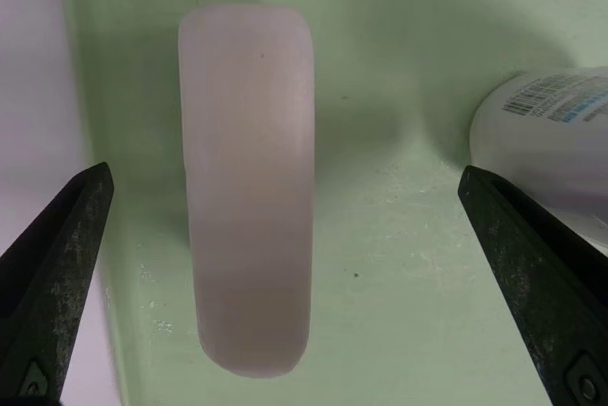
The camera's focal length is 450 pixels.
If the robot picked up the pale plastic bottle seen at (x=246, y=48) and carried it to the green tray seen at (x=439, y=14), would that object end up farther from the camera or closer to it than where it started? Farther.
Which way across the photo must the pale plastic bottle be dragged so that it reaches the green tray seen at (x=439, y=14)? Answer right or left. Right.
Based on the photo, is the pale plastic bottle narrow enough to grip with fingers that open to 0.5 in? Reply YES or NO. NO.
